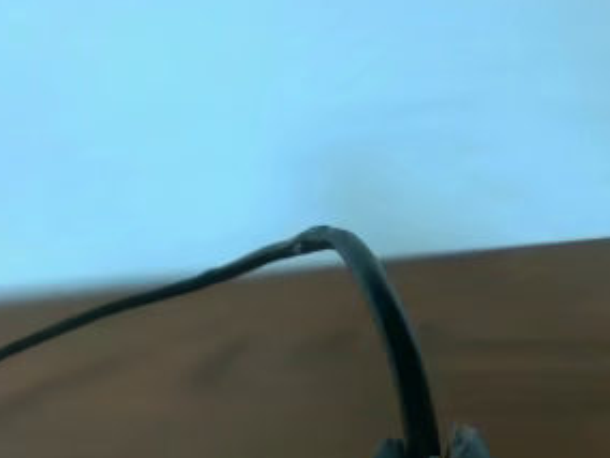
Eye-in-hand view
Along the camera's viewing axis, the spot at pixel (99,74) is 43.3 centimetres out.
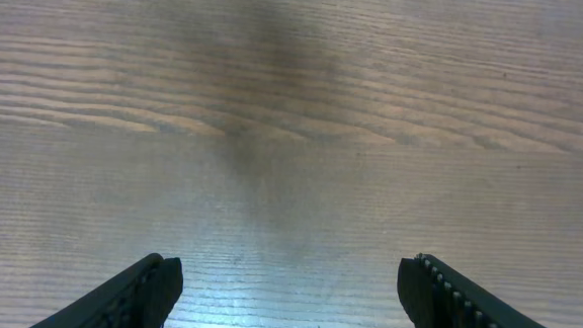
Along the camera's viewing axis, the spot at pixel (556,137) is 33.7 centimetres out.
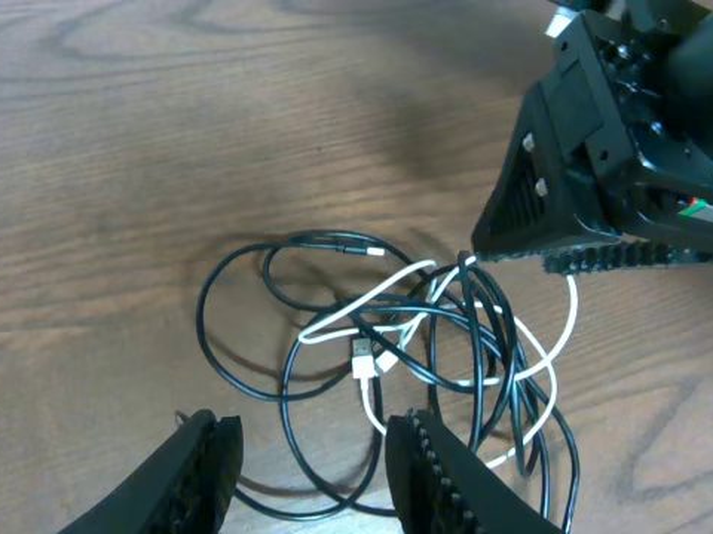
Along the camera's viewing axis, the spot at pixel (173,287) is 33.3 centimetres out.
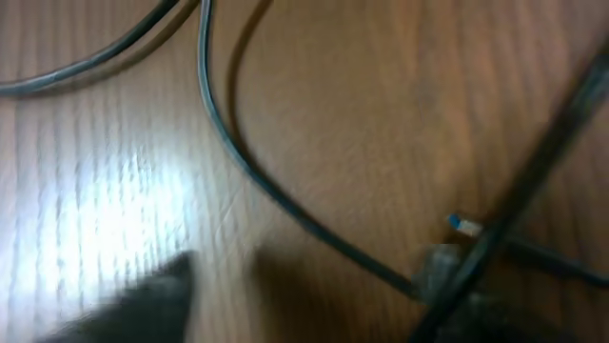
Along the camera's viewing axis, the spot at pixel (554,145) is 12.6 centimetres out.
